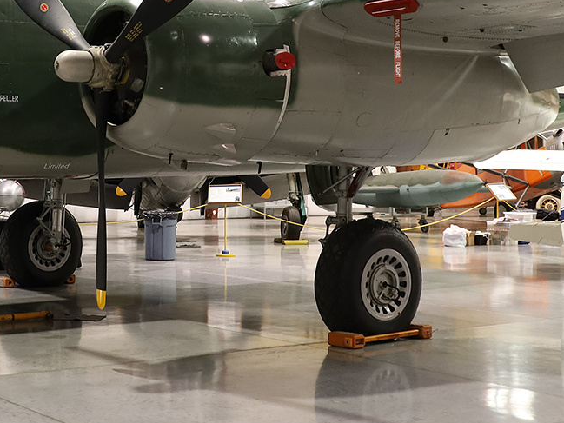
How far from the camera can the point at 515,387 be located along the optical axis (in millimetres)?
7736

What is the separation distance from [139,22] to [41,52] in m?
1.89

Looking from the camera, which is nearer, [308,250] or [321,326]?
[321,326]

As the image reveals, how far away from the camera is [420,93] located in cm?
948

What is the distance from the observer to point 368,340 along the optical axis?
9361 millimetres

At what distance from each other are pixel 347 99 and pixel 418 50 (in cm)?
89

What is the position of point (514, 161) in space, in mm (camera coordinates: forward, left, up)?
(19924, -4542, 1000)

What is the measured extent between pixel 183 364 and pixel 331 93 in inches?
108

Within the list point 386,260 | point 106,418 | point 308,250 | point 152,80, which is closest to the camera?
point 106,418

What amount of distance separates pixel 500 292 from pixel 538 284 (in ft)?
4.55

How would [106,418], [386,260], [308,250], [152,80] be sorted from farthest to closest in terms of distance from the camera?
1. [308,250]
2. [386,260]
3. [152,80]
4. [106,418]

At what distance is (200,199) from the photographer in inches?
645

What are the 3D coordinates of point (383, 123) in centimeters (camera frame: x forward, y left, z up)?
(937, -95, 83)

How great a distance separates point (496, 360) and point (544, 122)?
3254mm

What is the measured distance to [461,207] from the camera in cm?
2811

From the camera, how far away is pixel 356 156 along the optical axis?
9665 mm

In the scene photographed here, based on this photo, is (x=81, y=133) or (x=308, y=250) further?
(x=308, y=250)

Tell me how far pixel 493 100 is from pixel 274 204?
23442 mm

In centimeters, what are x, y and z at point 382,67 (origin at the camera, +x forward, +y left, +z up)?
(923, -93, 135)

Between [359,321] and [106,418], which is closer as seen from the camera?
[106,418]

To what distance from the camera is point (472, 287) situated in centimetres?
1444

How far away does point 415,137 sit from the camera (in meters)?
9.70

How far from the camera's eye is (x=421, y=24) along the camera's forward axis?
9.01m
